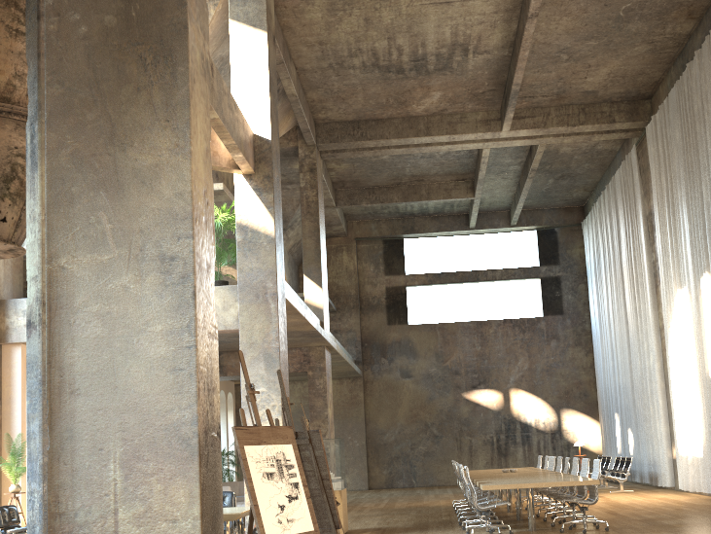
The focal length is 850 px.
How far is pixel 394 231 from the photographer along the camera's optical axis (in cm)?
3015

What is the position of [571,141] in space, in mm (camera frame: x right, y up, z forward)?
(5471, 3154, 21856)

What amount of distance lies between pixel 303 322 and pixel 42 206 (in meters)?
9.30

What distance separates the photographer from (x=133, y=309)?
6.15m

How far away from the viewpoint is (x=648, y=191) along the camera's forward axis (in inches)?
841

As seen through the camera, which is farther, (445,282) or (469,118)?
(445,282)

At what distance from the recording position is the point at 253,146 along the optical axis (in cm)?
1357

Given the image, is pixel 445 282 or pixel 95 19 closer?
pixel 95 19

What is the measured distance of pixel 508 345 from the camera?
29278 mm

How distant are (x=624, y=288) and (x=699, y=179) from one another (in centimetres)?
709

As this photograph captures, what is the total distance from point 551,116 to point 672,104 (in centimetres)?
318

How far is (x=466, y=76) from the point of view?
19.2 meters

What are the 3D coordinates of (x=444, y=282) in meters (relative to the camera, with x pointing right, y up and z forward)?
(3.11, -0.56, 29.94)

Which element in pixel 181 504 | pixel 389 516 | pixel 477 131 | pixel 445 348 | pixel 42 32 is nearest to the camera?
pixel 181 504

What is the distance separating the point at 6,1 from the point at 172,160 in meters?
3.54

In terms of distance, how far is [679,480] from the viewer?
62.1 feet

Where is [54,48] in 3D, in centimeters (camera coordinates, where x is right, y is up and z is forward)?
(-224, 162, 662)

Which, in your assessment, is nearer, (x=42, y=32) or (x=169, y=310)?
(x=169, y=310)

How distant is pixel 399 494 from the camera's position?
969 inches

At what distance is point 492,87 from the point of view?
1977 centimetres

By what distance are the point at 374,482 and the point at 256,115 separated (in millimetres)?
17972

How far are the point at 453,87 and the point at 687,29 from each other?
5.01m

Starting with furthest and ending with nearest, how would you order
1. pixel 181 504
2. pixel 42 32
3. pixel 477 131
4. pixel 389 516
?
1. pixel 477 131
2. pixel 389 516
3. pixel 42 32
4. pixel 181 504
